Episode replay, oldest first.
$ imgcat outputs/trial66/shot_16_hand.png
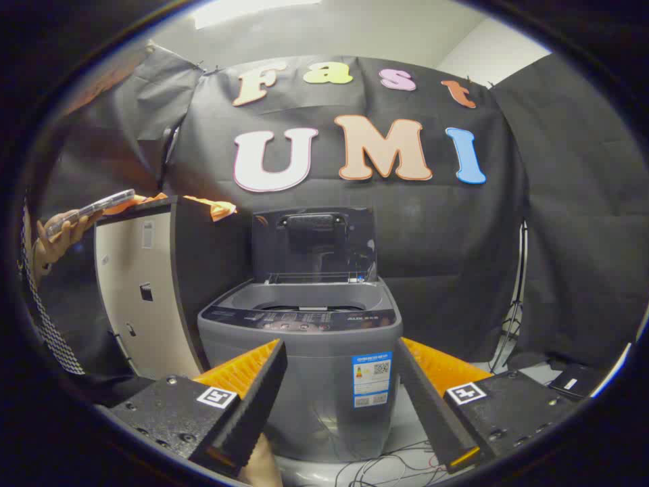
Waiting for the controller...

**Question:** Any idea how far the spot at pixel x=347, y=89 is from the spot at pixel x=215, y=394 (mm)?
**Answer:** I'd say 967mm.

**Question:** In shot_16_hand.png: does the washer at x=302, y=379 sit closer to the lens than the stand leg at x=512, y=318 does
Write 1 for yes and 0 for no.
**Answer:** 1

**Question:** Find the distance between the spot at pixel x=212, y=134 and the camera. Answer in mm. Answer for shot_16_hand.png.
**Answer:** Roughly 645mm from the viewpoint.

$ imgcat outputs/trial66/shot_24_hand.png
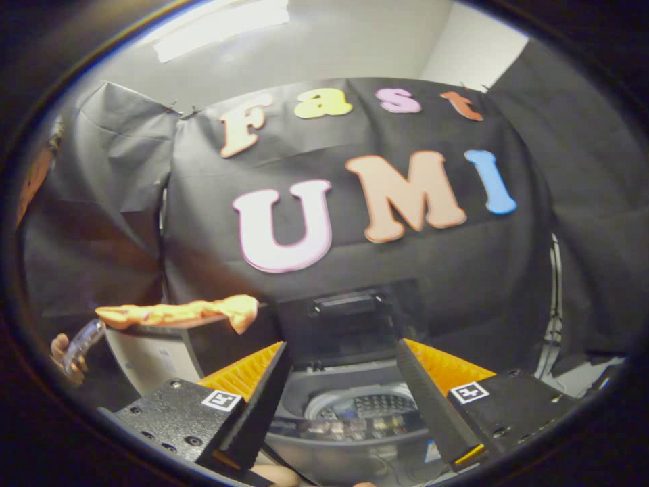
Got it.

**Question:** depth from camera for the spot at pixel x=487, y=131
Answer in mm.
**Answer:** Roughly 612mm.

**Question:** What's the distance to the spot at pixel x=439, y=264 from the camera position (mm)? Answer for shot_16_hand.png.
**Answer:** 643mm or so.

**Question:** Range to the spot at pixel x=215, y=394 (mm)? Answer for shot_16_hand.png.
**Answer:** Roughly 64mm.

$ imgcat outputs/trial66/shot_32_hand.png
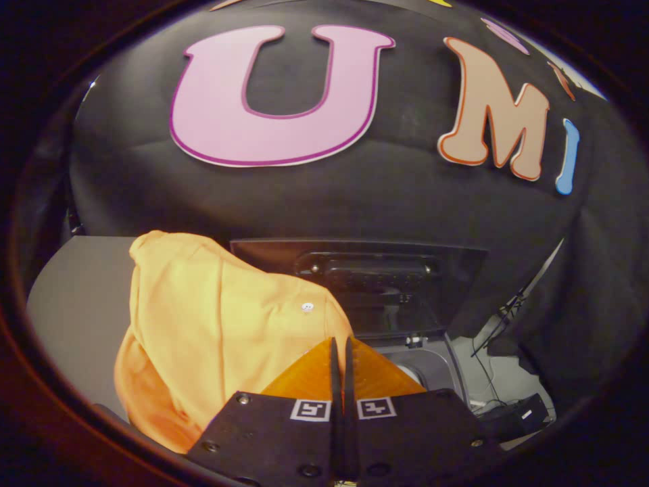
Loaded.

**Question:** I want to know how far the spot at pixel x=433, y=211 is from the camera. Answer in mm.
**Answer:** I'd estimate 276mm.

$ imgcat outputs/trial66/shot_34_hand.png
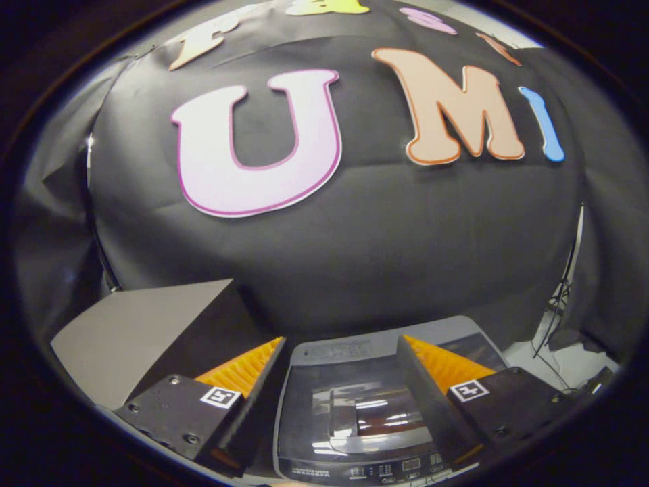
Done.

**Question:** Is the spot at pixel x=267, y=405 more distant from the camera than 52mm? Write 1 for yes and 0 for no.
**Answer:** 1

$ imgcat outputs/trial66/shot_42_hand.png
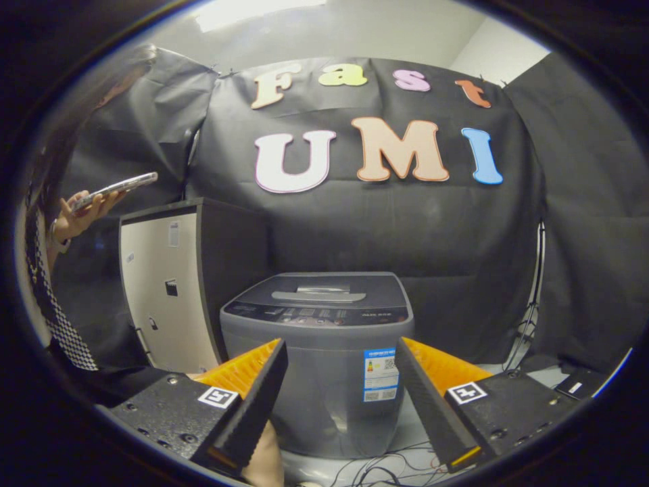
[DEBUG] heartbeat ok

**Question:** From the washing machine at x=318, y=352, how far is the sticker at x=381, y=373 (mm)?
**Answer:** Estimated: 102mm.

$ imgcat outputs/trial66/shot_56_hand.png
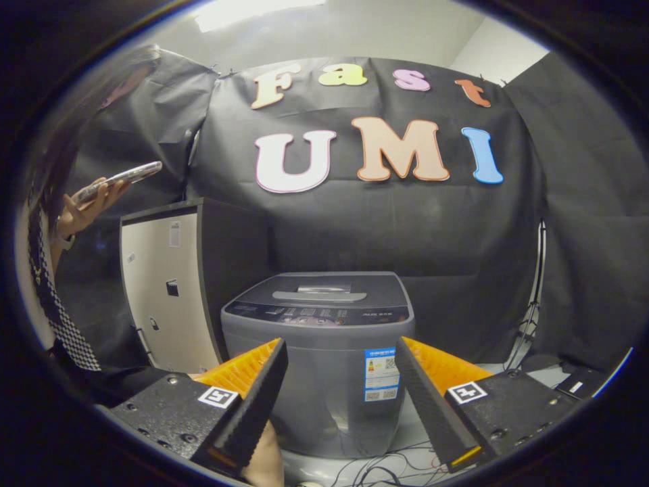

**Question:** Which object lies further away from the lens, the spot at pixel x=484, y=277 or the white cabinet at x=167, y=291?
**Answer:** The spot at pixel x=484, y=277 is the more distant one.

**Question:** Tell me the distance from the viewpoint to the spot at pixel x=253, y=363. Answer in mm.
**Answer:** Its depth is about 109mm.

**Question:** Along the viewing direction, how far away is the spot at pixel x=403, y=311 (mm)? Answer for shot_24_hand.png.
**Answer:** Somewhere near 515mm.

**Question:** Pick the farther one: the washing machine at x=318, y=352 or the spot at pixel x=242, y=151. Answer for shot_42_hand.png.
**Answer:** the spot at pixel x=242, y=151

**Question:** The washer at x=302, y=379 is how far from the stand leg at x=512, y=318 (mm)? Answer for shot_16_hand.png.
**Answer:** Best guess: 893mm.

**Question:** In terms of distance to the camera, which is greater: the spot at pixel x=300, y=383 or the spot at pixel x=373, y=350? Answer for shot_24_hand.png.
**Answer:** That would be the spot at pixel x=373, y=350.

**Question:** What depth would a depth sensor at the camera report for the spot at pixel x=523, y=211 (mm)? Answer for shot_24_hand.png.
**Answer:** Roughly 542mm.

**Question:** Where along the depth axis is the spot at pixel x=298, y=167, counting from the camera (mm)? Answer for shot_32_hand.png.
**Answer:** About 225mm from the camera.

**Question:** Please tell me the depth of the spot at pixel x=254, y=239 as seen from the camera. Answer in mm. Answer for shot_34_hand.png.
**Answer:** Somewhere near 299mm.

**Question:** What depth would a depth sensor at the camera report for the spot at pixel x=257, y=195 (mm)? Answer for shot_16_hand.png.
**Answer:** Approximately 641mm.

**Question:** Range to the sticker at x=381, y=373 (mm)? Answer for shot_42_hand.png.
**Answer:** About 266mm from the camera.

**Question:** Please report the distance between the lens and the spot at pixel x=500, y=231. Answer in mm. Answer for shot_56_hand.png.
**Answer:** It's about 603mm away.

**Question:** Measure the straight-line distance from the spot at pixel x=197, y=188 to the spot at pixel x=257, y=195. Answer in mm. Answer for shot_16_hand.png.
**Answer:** approx 231mm

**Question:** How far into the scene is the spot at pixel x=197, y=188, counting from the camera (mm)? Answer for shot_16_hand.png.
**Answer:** The camera is 639mm from the spot at pixel x=197, y=188.

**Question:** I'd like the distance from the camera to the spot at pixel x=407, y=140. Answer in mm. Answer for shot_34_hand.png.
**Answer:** The camera is 272mm from the spot at pixel x=407, y=140.

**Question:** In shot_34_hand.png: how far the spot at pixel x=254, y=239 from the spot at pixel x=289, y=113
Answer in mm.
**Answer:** That's roughly 212mm.

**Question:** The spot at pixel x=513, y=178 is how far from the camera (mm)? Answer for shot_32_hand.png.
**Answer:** Somewhere near 255mm.

